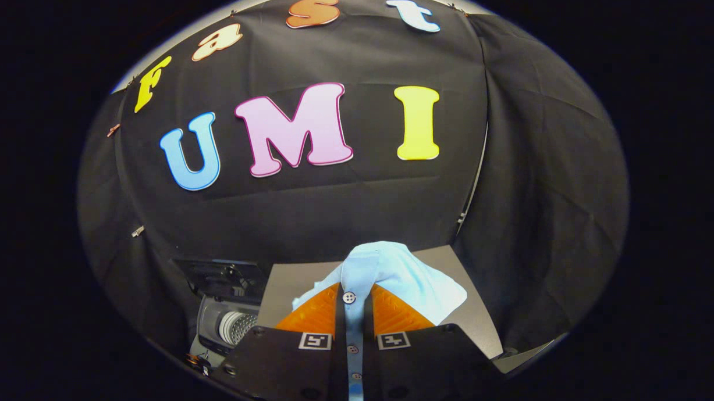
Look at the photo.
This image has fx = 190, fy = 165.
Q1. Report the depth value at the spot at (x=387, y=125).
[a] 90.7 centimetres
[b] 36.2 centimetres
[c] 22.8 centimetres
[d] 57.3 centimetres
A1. [d] 57.3 centimetres

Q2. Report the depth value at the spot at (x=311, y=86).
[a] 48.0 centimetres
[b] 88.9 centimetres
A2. [a] 48.0 centimetres

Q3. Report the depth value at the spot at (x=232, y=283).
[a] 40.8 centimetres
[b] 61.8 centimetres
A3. [a] 40.8 centimetres

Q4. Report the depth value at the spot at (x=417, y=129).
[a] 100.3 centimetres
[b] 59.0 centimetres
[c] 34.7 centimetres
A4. [b] 59.0 centimetres

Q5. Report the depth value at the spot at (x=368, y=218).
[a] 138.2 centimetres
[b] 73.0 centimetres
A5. [b] 73.0 centimetres

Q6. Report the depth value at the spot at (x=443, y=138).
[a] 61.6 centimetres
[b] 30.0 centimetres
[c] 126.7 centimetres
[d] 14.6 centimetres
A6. [a] 61.6 centimetres

